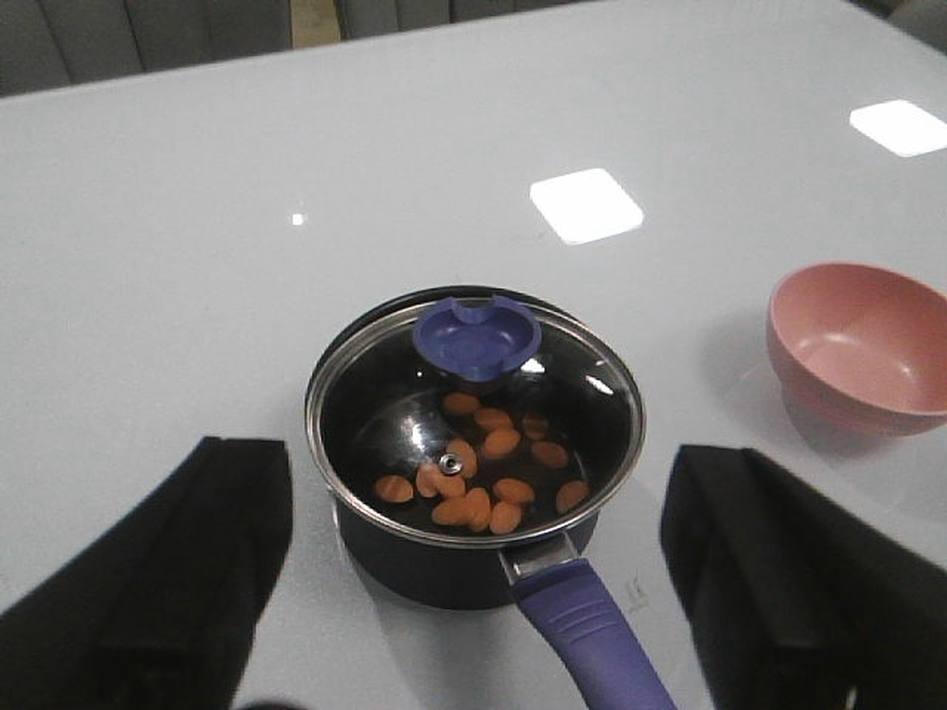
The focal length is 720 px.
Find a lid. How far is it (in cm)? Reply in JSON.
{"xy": [475, 420], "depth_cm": 39.1}
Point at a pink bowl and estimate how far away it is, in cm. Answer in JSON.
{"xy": [855, 332], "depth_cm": 50.6}
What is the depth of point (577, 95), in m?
0.781
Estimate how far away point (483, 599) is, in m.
0.371
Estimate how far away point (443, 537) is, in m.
0.321
